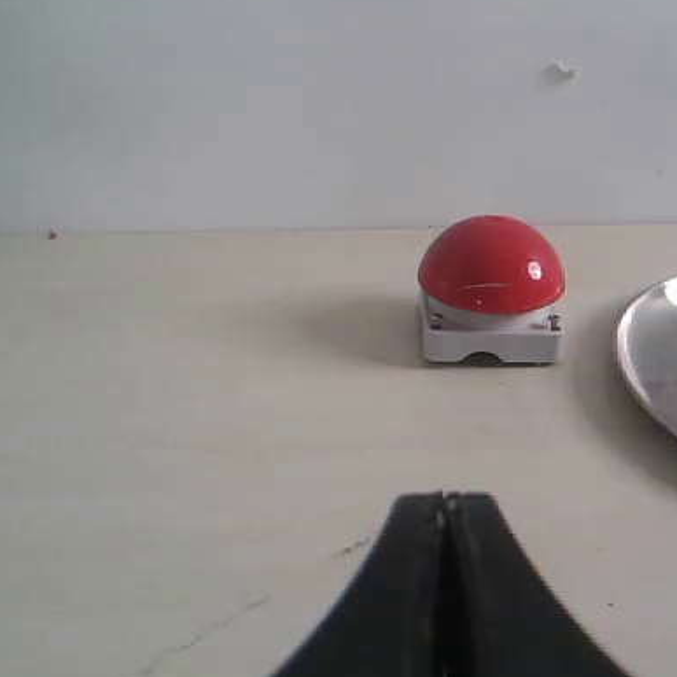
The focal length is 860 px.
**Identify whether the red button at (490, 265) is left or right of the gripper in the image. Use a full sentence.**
The lateral correction needed for the red button at (490, 265) is to the right.

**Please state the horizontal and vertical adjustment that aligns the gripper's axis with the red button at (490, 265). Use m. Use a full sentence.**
The alignment correction needed for the red button at (490, 265) in the end effector's frame is 0.029 m right and 0.075 m down.

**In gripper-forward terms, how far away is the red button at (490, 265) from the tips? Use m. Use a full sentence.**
To be level with the red button at (490, 265), the gripper must still advance 0.398 m.

